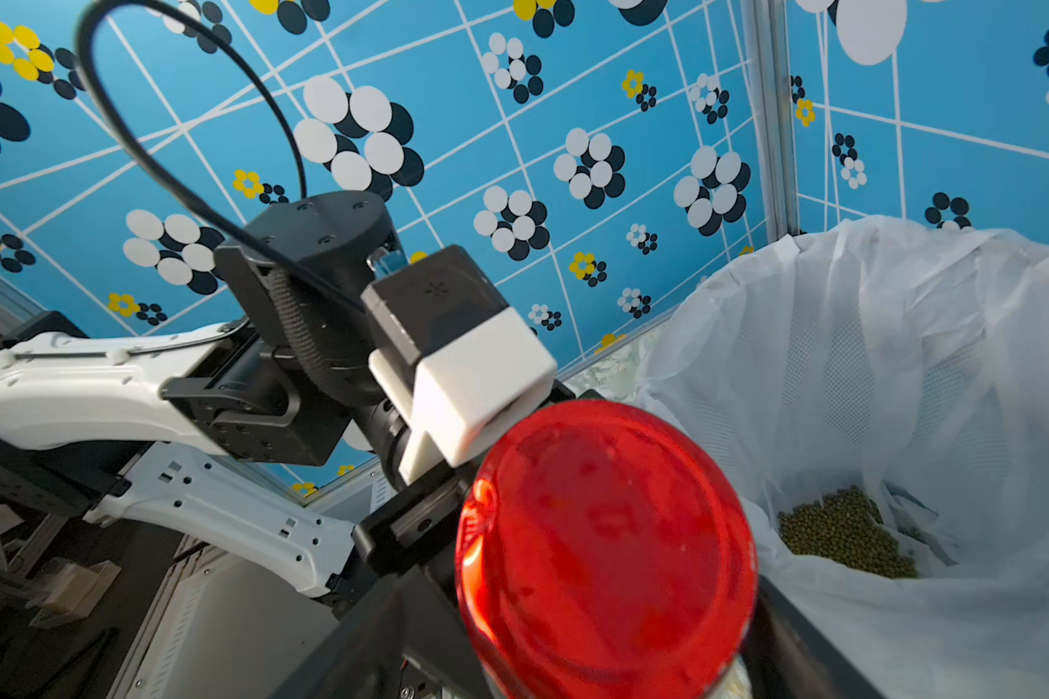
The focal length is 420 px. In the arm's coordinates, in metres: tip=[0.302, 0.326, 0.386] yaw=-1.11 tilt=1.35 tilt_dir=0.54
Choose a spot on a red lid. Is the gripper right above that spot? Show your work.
Red lid: pixel (607, 562)
Spot straight below the gripper: (564, 599)
Gap right in the picture ≈ 0.015 m
Gap up in the picture ≈ -0.003 m
Picture right, in the arm's axes = (cos(yaw), sin(yaw)) = (cos(-1.11), sin(-1.11)) = (0.445, -0.896)
Picture up, in the arm's axes = (-sin(yaw), cos(yaw)) = (0.896, 0.445)
Move = gap right × picture right + gap up × picture up = 0.015 × (0.445, -0.896) + (-0.003) × (0.896, 0.445) = (0.004, -0.015) m
Target = tip + move = (0.302, 0.326) + (0.004, -0.015) = (0.306, 0.311) m
Distance to move = √(0.004² + (-0.015)²) = 0.016 m
Lined up (within 0.02 m)? 0.016 < 0.02, so yes
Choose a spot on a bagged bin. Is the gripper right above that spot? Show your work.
Bagged bin: pixel (929, 366)
Spot straight below the gripper: (564, 599)
Gap right in the picture ≈ 0.210 m
Gap up in the picture ≈ 0.192 m
Picture right, in the arm's axes = (cos(yaw), sin(yaw)) = (cos(-1.11), sin(-1.11)) = (0.445, -0.896)
Picture up, in the arm's axes = (-sin(yaw), cos(yaw)) = (0.896, 0.445)
Move = gap right × picture right + gap up × picture up = 0.210 × (0.445, -0.896) + 0.192 × (0.896, 0.445) = (0.265, -0.103) m
Target = tip + move = (0.302, 0.326) + (0.265, -0.103) = (0.567, 0.223) m
Distance to move = √(0.265² + (-0.103)²) = 0.284 m
Lined up (within 0.02 m)? 0.284 ≥ 0.02, so no
